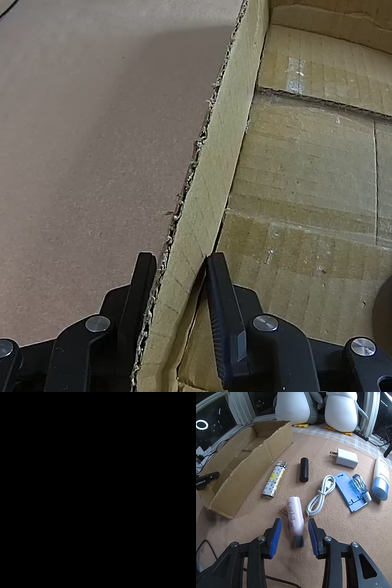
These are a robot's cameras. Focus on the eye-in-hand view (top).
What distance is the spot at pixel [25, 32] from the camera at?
9.5 inches

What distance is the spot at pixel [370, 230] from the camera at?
5.5 inches

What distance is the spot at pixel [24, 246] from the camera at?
5.8 inches

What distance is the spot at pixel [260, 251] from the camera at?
5.4 inches

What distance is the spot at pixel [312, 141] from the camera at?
6.5 inches

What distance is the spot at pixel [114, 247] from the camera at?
5.8 inches

